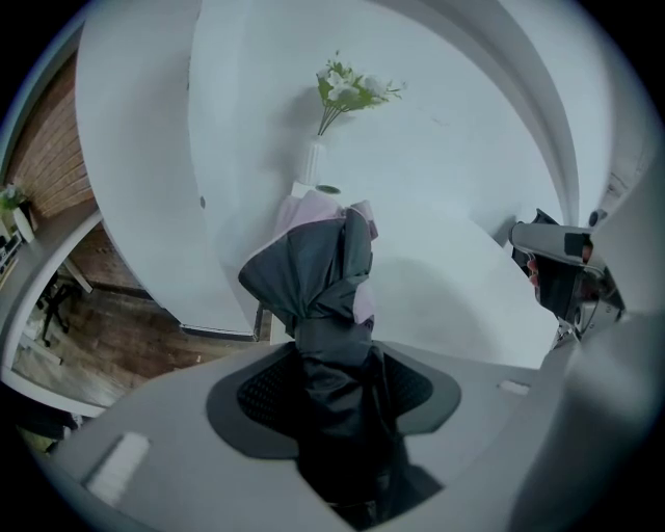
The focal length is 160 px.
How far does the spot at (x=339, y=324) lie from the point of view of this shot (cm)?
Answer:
9.5 centimeters
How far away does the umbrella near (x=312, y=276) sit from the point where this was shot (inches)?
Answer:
4.0 inches
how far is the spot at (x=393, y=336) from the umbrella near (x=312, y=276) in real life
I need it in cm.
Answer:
10.4 centimeters
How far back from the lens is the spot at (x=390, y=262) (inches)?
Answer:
8.7 inches
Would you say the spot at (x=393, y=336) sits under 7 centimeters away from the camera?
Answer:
no
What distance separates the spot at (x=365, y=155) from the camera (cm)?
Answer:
39.9 centimeters
